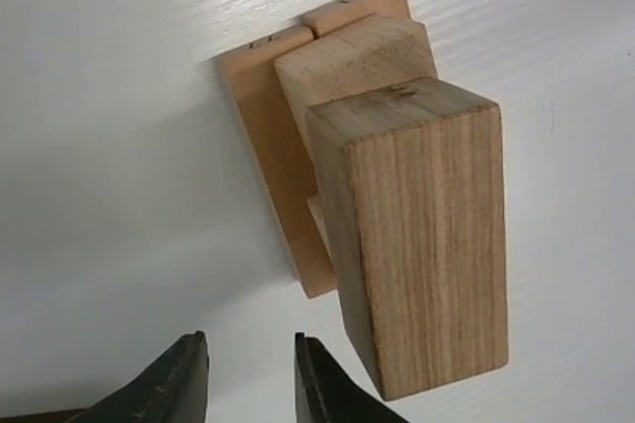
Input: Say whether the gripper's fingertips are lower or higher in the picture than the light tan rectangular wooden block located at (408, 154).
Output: lower
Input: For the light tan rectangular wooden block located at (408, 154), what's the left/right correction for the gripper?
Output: 3.0 cm right
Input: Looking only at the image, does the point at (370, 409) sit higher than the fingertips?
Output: no
